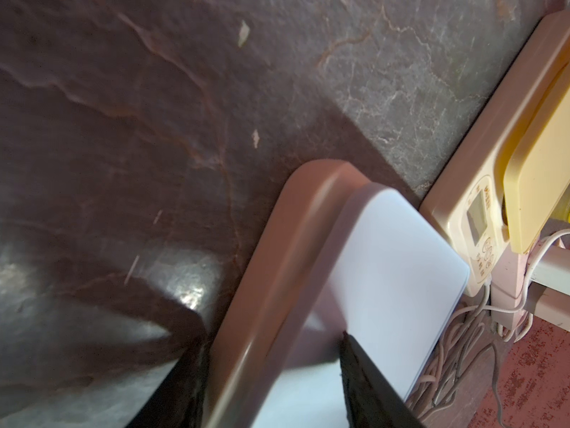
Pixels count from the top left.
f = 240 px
Looking through the camera, point (459, 285) is about 0.138 m away.
The camera sees point (209, 268) at a depth of 0.090 m.
The straight-line distance between point (459, 285) and point (556, 68) is 0.141 m.
The extra depth of point (539, 98) over point (108, 414) is 0.069 m.
From the viewpoint of this photo, point (455, 146) is 0.162 m away.
The direct distance between point (209, 268) and point (539, 98) works out to 0.212 m.
